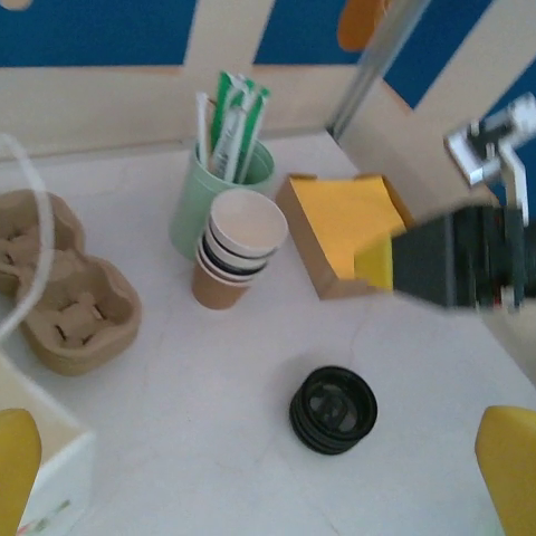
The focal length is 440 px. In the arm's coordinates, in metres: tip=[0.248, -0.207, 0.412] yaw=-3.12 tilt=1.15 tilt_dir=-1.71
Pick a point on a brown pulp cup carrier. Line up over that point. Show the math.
Brown pulp cup carrier: pixel (84, 321)
Spot straight below the gripper: below the image
Gap right in the image ~ -0.072 m
Gap up in the image ~ 0.219 m
Image right, in the arm's axes = (cos(yaw), sin(yaw)) = (cos(-3.12), sin(-3.12)) = (-1.000, -0.022)
Image up, in the arm's axes = (-sin(yaw), cos(yaw)) = (0.022, -1.000)
Move = gap right * image right + gap up * image up = -0.072 * (-1.000, -0.022) + 0.219 * (0.022, -1.000) = (0.077, -0.217) m
Goal = tip + move = (0.248, -0.207) + (0.077, -0.217) = (0.325, -0.424) m
Distance to move = sqrt(0.077**2 + (-0.217)**2) = 0.230 m
Already lined up (within 0.02 m)? 0.230 >= 0.02, so no
